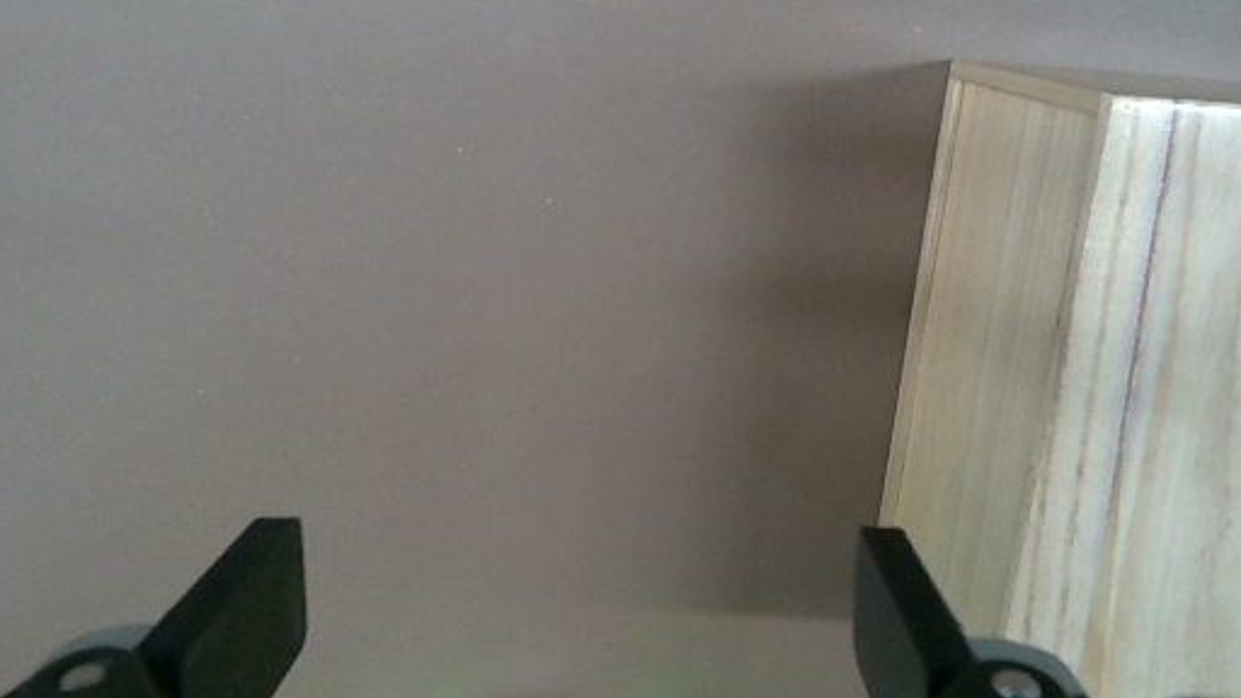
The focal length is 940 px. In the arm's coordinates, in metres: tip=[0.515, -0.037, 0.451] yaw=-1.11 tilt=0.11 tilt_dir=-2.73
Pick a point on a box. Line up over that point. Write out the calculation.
Box: at (1167, 388)
Where the gripper would land: (628, 182)
Gap right in the picture ≈ 0.246 m
Gap up in the picture ≈ -0.067 m
Picture right, in the arm's axes = (cos(yaw), sin(yaw)) = (cos(-1.11), sin(-1.11)) = (0.445, -0.896)
Picture up, in the arm's axes = (-sin(yaw), cos(yaw)) = (0.896, 0.445)
Move = gap right × picture right + gap up × picture up = 0.246 × (0.445, -0.896) + (-0.067) × (0.896, 0.445) = (0.049, -0.250) m
Goal = tip + move = (0.515, -0.037) + (0.049, -0.250) = (0.564, -0.287) m
Length of the move = √(0.049² + (-0.250)²) = 0.255 m
Lined up already (within 0.02 m)? 0.255 ≥ 0.02, so no
